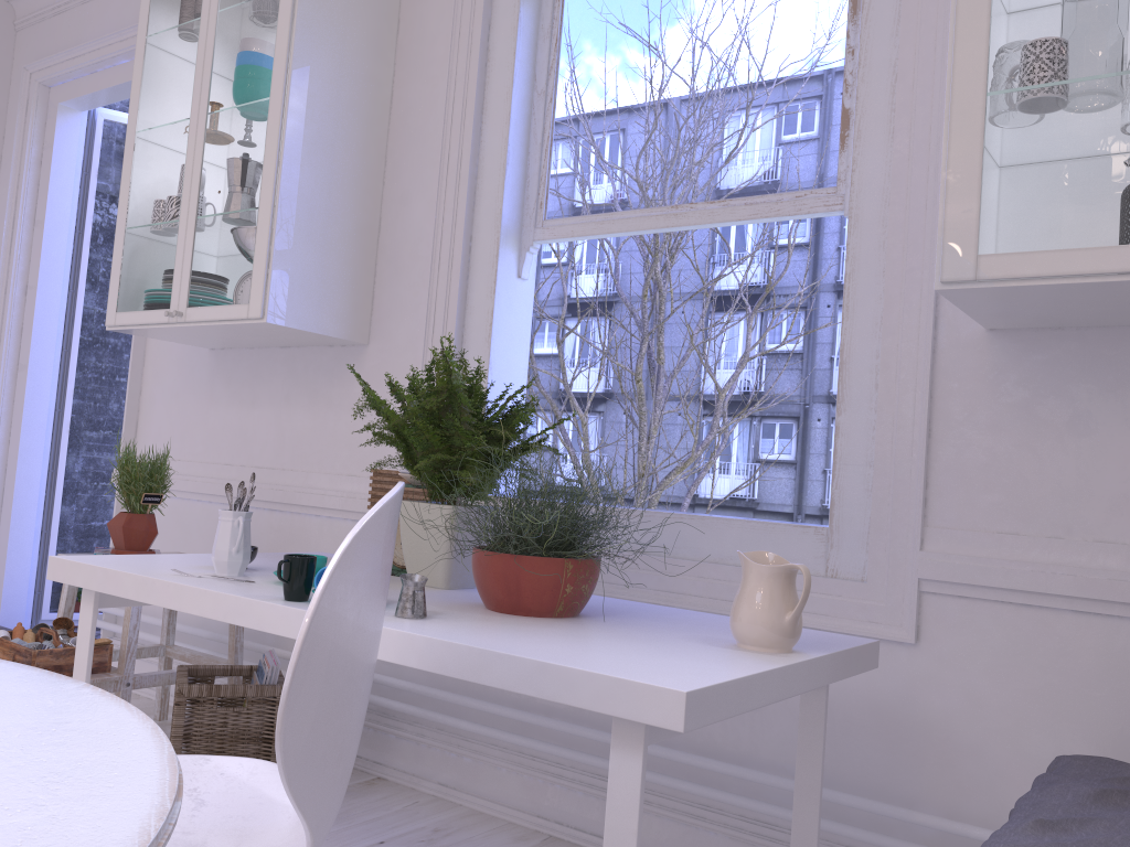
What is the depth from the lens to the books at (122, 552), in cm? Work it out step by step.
Edge pixels: (93, 550), (161, 550)
Actual size parallel to the image plane ~ 20.0 cm
Apparent size = 161 - 93 = 68 px
Focal length ~ 980 px
Distance = focal length * actual size / apparent size = 980 * 20.0 / 68 = 288.2 cm
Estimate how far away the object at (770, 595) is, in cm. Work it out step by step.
Edge pixels: (770, 552), (770, 653)
Actual size parallel to the image plane ~ 16.3 cm
Apparent size = 653 - 552 = 101 px
Distance = focal length * actual size / apparent size = 980 * 16.3 / 101 = 158.2 cm
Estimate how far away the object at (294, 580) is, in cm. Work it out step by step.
Edge pixels: (297, 553), (297, 601)
Actual size parallel to the image plane ~ 8.3 cm
Apparent size = 601 - 553 = 48 px
Distance = focal length * actual size / apparent size = 980 * 8.3 / 48 = 169.5 cm
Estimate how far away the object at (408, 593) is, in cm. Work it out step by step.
Edge pixels: (410, 573), (410, 618)
Actual size parallel to the image plane ~ 7.4 cm
Apparent size = 618 - 573 = 45 px
Distance = focal length * actual size / apparent size = 980 * 7.4 / 45 = 161.2 cm
